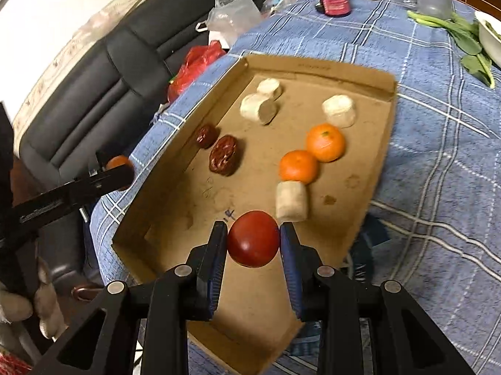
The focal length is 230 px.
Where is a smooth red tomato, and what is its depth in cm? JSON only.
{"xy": [253, 239], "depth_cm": 10.8}
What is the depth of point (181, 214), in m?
0.236
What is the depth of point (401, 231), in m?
0.153
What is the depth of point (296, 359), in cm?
13.3
